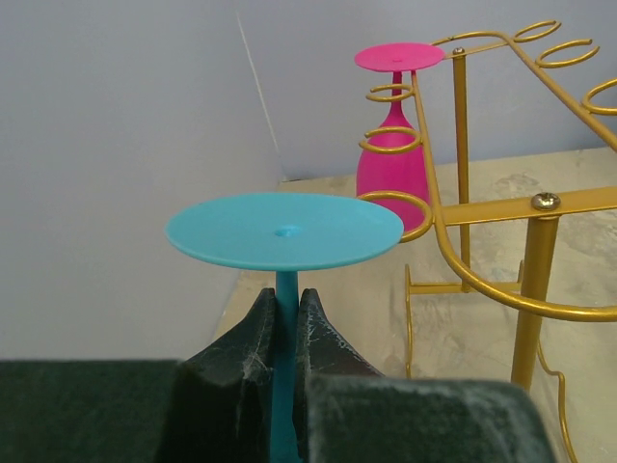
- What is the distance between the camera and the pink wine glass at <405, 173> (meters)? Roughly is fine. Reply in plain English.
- Its depth is about 0.36 metres.
